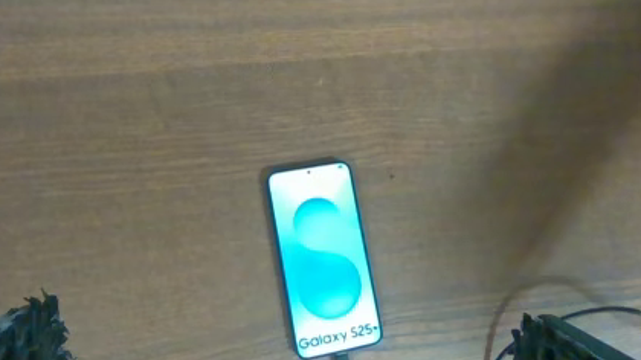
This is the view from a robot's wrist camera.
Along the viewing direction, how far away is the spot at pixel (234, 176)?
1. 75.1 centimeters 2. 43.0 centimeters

2

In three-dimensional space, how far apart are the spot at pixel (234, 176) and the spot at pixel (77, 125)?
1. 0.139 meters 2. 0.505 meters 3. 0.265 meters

1

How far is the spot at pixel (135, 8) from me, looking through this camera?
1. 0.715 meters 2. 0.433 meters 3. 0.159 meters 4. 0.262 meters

2

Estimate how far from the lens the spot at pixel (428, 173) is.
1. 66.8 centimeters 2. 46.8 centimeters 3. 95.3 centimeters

2

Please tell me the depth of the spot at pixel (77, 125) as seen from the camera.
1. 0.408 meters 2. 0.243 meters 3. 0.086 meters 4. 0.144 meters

1

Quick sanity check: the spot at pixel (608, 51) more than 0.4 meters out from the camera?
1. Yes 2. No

1

